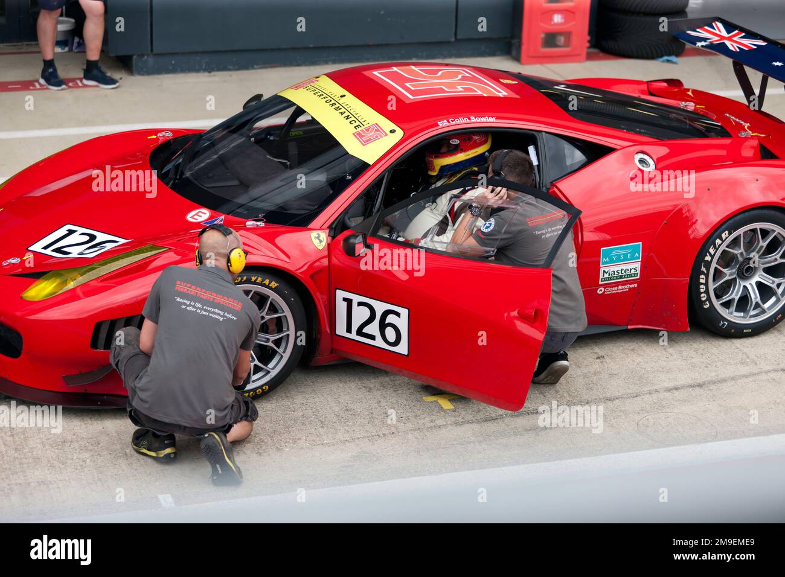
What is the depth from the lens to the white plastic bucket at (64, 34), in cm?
1010.9
